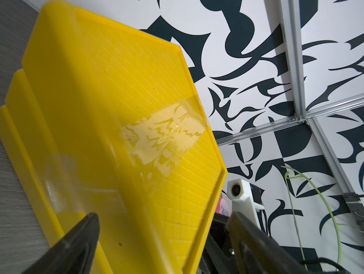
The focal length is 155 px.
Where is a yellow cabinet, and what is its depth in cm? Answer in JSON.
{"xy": [128, 96], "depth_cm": 12.4}
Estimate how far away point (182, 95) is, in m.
0.20
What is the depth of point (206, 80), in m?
0.54
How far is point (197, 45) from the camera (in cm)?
43.1
